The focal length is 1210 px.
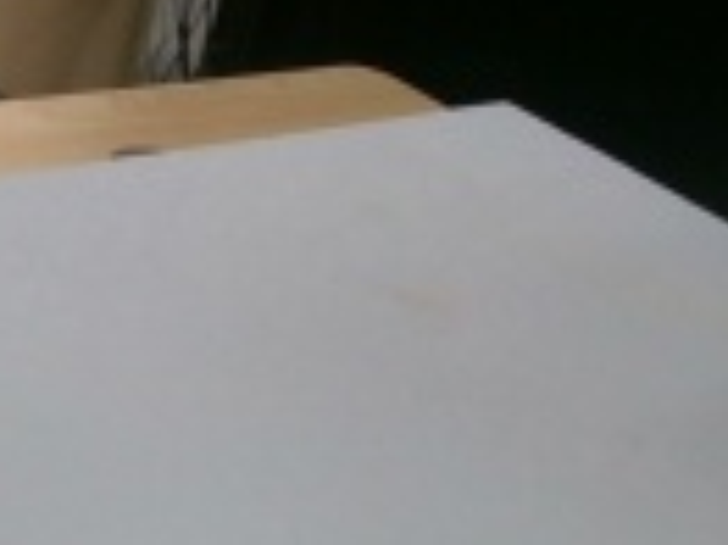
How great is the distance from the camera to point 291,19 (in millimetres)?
1635

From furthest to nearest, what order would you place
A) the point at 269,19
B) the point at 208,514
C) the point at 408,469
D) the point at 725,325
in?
the point at 269,19, the point at 725,325, the point at 408,469, the point at 208,514

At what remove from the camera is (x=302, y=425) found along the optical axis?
0.392m

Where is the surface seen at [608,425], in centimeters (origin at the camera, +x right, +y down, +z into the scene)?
(8.6, 5.6, 45.5)

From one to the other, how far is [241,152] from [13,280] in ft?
0.582

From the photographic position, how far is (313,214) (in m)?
0.535

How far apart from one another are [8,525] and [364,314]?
0.197 m

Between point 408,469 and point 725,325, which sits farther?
point 725,325

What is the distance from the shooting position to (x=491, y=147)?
0.662m

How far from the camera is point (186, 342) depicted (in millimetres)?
413

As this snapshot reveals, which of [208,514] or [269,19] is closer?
[208,514]

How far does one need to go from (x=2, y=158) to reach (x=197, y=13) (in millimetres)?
1538

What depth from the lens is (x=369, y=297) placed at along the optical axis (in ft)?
1.587

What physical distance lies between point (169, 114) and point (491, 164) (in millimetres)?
167

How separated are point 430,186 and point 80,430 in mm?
284

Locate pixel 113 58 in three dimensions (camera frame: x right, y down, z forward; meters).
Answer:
(-0.419, -0.357, 2.018)

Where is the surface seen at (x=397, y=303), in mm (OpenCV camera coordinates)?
(12, 13, 488)

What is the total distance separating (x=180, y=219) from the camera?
49.2 centimetres

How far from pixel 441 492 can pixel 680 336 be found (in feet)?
0.619

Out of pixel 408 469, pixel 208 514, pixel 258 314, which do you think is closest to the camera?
pixel 208 514

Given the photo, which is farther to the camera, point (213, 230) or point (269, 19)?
point (269, 19)

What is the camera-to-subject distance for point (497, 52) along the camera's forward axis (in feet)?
4.499

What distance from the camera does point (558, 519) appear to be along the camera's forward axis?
39.3 cm
